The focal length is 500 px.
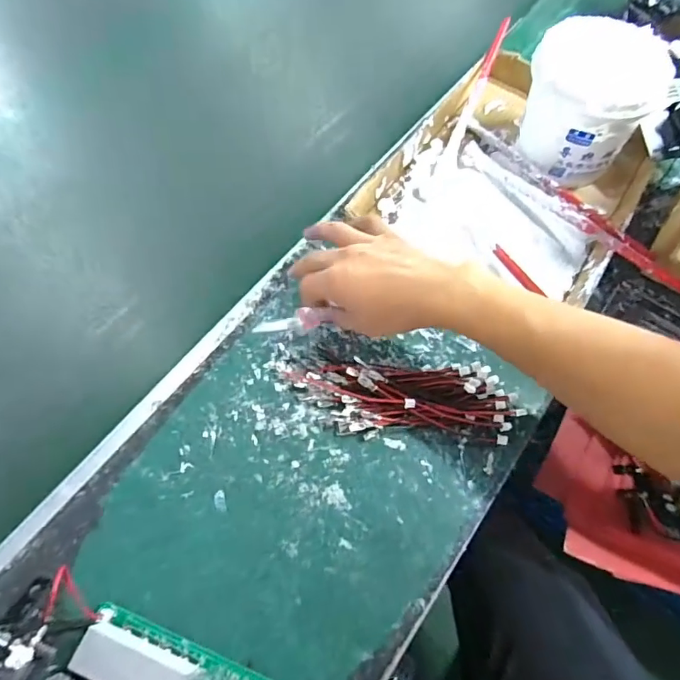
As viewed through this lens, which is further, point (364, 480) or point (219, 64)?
point (219, 64)

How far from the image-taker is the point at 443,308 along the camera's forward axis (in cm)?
33.9

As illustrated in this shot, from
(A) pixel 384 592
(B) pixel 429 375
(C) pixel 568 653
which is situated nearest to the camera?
(A) pixel 384 592

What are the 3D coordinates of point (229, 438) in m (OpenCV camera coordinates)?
(-0.091, 0.082, 0.435)

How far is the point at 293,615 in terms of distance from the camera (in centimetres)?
37.7

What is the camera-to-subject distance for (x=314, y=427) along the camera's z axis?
432 mm

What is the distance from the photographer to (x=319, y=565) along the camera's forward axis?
0.39 m

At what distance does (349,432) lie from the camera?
1.395 ft

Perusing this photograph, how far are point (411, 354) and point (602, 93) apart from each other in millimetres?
294

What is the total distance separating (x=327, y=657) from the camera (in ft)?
1.20

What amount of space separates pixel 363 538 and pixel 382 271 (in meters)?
0.20

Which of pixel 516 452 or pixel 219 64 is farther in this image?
pixel 219 64

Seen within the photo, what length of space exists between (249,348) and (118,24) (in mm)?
778

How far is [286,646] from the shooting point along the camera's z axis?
0.37 meters

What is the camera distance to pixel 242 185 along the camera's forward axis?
3.633ft

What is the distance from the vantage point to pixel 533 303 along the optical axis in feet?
1.03

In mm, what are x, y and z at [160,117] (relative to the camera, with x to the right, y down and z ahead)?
(-353, -444, 1014)

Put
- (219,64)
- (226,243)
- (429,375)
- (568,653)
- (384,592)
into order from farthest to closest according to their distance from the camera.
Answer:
1. (226,243)
2. (219,64)
3. (568,653)
4. (429,375)
5. (384,592)

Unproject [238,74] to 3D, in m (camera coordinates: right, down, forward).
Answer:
(-0.201, -0.533, 1.005)

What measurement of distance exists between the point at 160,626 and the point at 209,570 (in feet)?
0.15

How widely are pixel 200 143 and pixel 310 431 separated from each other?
0.83 m

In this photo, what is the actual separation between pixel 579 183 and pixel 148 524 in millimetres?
527

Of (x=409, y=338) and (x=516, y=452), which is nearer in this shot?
(x=516, y=452)
